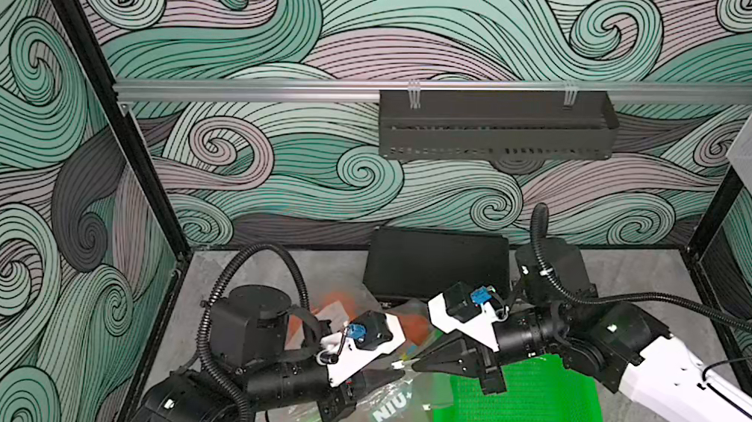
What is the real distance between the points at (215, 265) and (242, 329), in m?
0.807
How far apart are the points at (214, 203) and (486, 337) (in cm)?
81.4
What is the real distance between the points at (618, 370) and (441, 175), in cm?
70.3
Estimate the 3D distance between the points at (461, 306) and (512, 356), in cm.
11.1
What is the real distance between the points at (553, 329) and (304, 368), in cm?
27.2
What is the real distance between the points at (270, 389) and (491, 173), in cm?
76.0
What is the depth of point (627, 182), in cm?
115.0
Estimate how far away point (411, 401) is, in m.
0.651
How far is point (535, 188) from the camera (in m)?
1.164
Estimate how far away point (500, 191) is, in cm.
117.4
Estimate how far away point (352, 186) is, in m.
1.158
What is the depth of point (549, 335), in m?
0.598
